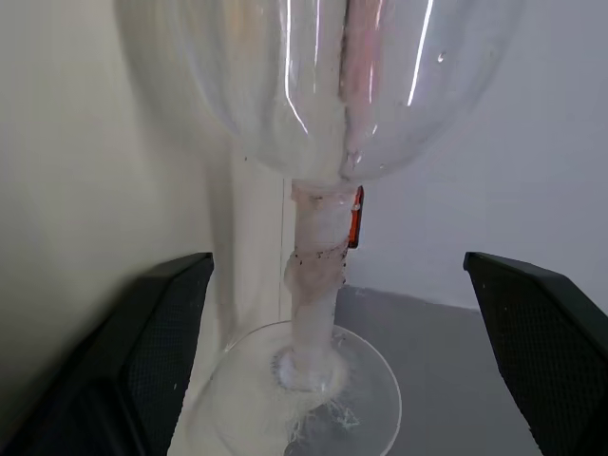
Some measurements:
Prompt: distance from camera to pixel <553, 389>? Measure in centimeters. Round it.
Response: 7 cm

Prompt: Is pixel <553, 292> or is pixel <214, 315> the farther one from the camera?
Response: pixel <214, 315>

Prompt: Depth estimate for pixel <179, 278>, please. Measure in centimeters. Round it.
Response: 8 cm

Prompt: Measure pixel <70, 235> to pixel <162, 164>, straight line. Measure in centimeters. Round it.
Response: 3 cm

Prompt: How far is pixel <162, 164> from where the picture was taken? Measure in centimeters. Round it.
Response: 9 cm

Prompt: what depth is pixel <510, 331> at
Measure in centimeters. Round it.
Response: 8 cm

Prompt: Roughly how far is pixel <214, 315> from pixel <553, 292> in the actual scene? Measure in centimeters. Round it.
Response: 10 cm

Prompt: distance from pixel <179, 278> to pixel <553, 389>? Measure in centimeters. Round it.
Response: 7 cm

